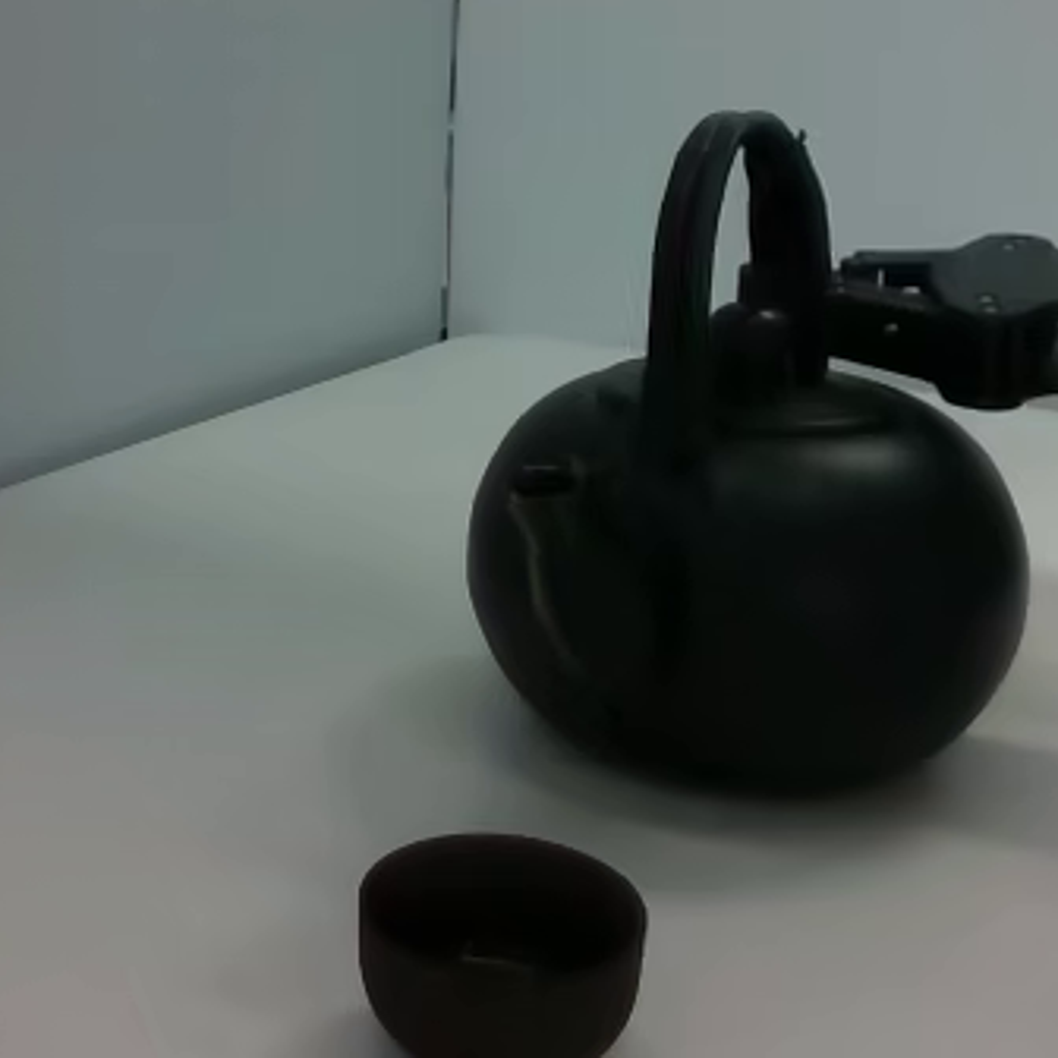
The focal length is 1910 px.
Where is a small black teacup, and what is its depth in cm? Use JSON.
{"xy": [502, 939], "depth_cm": 35.4}
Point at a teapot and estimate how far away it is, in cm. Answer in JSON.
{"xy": [747, 568], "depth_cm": 40.2}
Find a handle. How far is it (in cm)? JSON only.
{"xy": [684, 272], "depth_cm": 41.4}
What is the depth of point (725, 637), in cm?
40.2
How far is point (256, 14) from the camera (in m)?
0.78
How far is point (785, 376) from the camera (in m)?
0.44
